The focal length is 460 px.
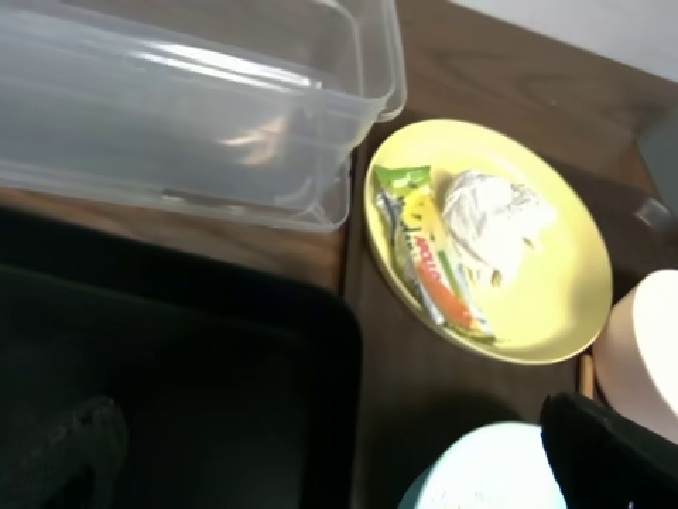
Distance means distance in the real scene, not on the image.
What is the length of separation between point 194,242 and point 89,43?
11.6cm

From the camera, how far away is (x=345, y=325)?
0.224 metres

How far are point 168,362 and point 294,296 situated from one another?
69 millimetres

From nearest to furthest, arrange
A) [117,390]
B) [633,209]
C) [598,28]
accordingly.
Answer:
[117,390], [633,209], [598,28]

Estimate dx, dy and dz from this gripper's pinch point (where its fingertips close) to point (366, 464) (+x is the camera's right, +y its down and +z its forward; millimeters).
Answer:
(17, 70, 132)

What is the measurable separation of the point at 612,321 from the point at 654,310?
0.130 ft

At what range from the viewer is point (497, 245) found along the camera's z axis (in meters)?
0.285

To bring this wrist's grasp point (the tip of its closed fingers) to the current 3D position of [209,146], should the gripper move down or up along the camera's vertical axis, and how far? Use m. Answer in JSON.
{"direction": "up", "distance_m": 0.089}

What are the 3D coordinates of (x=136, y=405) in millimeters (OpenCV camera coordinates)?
(-92, 68, 205)

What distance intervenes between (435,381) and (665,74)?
0.560 meters

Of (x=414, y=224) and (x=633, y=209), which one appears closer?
(x=414, y=224)

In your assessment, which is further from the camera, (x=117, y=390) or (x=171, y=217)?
(x=171, y=217)

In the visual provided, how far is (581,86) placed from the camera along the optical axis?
0.494 meters

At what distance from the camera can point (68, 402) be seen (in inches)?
7.76

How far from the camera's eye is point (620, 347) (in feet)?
0.911

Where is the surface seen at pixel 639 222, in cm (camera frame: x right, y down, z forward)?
(26.1, -2.8, 40.1)

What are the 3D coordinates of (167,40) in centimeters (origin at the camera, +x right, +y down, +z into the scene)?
(-11.9, -14.9, 31.4)

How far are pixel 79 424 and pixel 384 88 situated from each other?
0.191 metres

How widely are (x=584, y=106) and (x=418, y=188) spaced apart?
0.911 feet

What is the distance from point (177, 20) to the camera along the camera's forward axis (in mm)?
325

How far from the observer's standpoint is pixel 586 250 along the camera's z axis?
0.336 m

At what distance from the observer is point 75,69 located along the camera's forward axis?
0.591ft

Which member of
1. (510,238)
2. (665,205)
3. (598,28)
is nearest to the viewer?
(510,238)

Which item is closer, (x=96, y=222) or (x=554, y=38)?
(x=96, y=222)

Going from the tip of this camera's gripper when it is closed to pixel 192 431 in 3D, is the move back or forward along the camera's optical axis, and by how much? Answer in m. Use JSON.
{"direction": "forward", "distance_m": 0.113}

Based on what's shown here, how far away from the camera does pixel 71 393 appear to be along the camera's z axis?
0.199 m

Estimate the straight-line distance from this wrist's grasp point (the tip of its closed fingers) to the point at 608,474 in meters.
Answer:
0.051
